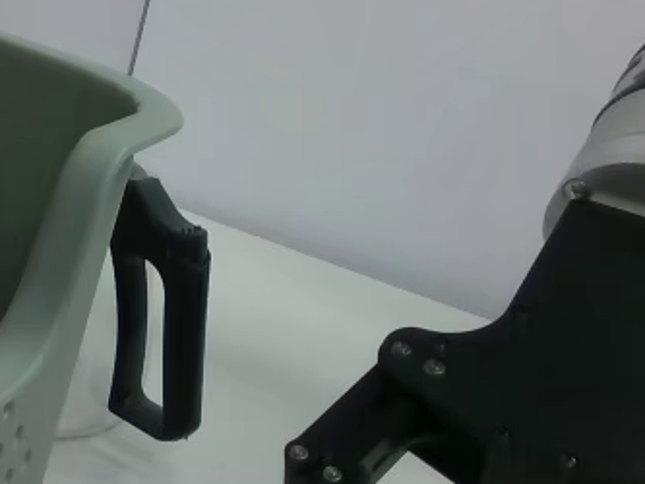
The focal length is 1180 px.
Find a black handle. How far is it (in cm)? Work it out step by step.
Location: (155, 235)
Endpoints: (158, 438), (161, 184)
Span in pixels = sqrt((161 - 158)^2 + (438 - 184)^2) = 254 px
Real span: about 10.7 cm
Distance from the camera = focal length * real span / span in pixels = 1180 * 10.7 / 254 = 49.7 cm
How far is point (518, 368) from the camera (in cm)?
33.0
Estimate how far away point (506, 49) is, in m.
0.803
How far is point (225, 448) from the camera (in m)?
0.545
